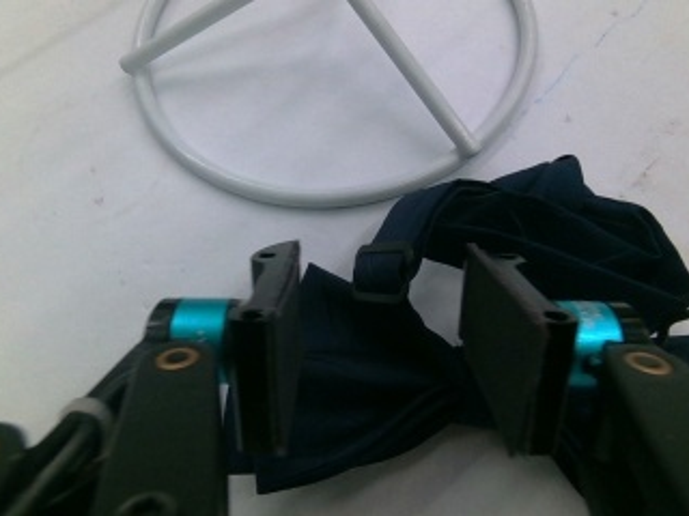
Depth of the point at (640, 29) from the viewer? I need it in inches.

about 6.2 in

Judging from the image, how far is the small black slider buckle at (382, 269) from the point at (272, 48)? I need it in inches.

about 4.2 in

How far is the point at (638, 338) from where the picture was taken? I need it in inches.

about 2.9 in

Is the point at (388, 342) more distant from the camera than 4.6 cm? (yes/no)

yes

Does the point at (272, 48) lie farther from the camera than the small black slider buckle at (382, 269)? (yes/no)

yes

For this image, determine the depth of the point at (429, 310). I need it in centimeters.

about 12.6 cm

